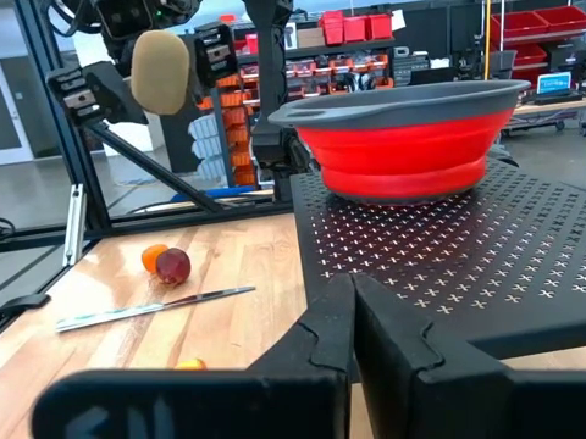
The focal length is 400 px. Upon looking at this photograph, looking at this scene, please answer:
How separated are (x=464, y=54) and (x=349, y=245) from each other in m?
5.365

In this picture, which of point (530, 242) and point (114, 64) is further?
point (114, 64)

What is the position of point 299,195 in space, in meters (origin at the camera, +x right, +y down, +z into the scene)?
(0.007, -0.022, 0.373)

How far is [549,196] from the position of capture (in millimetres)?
283

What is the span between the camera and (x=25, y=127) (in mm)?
5241

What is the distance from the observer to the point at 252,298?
47.9 cm

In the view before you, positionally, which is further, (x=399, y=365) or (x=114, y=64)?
(x=114, y=64)

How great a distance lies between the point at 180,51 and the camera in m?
0.347

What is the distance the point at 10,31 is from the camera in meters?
4.872

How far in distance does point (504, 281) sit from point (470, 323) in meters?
0.041

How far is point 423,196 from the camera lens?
29.5 cm

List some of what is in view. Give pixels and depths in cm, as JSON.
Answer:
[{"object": "kiwi-like fruit", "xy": [158, 71], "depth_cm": 34.6}]

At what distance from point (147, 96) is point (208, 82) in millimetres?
94

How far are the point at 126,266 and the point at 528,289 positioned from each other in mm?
578

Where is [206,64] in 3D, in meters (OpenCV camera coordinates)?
(-0.090, -0.164, 0.418)

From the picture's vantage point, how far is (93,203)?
2.433ft

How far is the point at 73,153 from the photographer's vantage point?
0.705 meters

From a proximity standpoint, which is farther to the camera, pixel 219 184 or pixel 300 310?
pixel 219 184
